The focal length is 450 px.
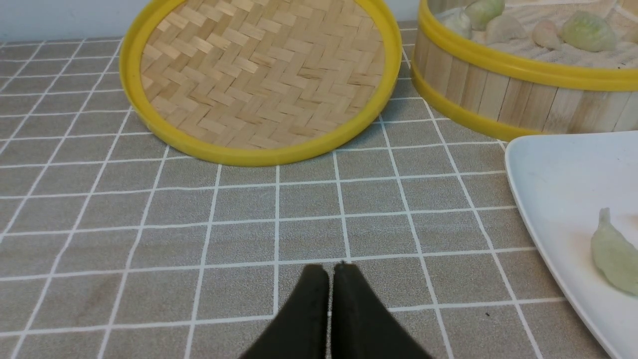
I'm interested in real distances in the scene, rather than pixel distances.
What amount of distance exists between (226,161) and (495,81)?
228 millimetres

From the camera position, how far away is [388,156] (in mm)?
377

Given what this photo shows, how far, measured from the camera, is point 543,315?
10.42 inches

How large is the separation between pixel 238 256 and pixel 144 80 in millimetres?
212

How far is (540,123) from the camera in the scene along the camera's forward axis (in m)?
0.368

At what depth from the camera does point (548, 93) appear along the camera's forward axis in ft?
1.147

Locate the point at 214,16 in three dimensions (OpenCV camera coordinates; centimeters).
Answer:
(-10.9, -17.4, 46.5)

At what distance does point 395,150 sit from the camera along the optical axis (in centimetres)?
38.4

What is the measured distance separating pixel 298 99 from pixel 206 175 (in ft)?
0.384

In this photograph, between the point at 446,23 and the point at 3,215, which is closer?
the point at 3,215

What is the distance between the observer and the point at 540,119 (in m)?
0.365

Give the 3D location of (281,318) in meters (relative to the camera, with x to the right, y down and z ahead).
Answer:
(-0.008, 0.026, 0.087)

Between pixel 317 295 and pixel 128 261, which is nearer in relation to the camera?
pixel 317 295

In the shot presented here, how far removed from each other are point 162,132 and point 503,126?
0.288 meters

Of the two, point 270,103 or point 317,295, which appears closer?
point 317,295

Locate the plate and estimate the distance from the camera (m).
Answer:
(548, 175), 0.342 m

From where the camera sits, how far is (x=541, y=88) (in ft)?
1.145

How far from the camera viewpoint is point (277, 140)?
0.385 m
